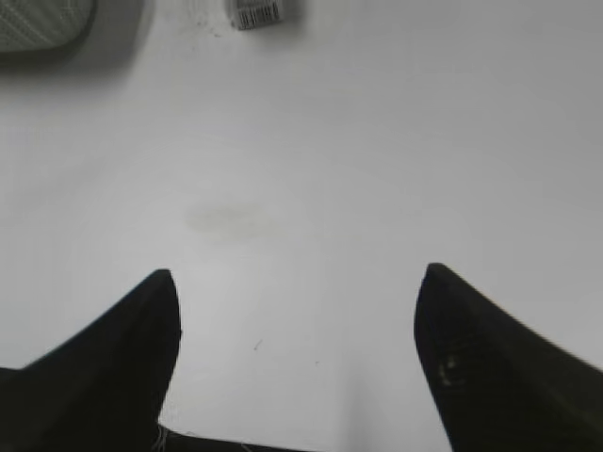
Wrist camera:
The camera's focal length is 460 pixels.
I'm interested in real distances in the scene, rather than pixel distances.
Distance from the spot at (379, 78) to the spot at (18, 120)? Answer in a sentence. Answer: Going straight from the spot at (18, 120) to the spot at (379, 78) covers 11.1 inches.
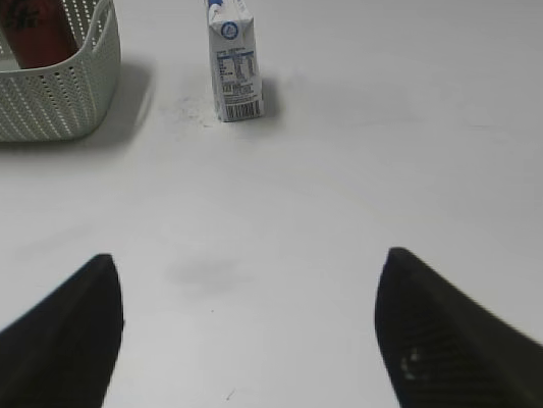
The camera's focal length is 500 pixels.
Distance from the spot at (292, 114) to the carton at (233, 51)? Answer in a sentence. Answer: Going straight from the carton at (233, 51) to the spot at (292, 114) covers 3.5 inches.
